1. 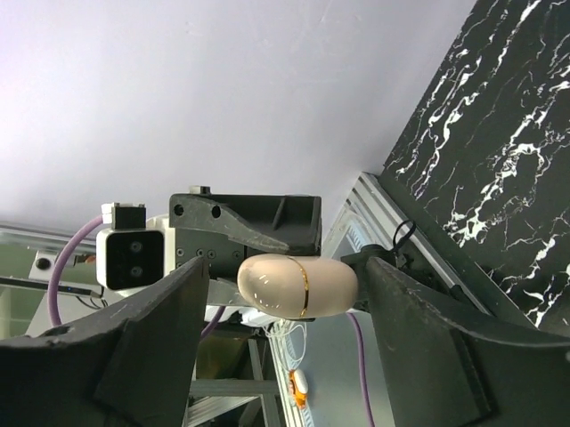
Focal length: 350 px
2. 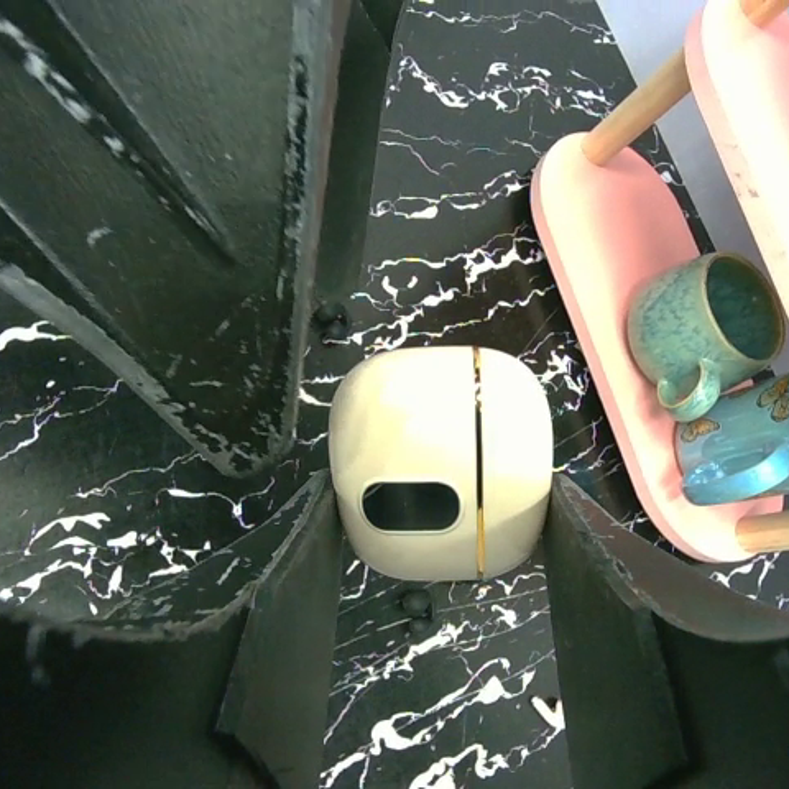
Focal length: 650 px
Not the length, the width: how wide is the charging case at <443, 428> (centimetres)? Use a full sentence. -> From the image, the width of the charging case at <443, 428> is estimated at 4.3 centimeters.
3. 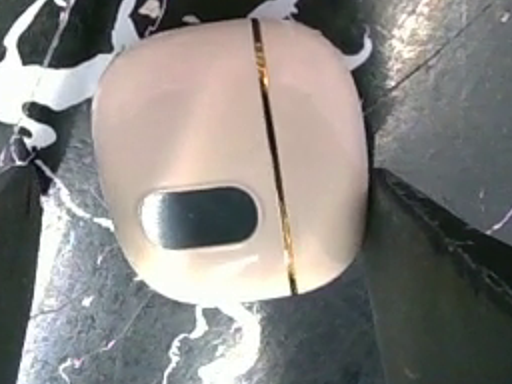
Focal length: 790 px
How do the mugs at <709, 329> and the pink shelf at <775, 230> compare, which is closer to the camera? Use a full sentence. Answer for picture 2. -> Measured from the camera, the closer of the mugs at <709, 329> and the pink shelf at <775, 230> is the pink shelf.
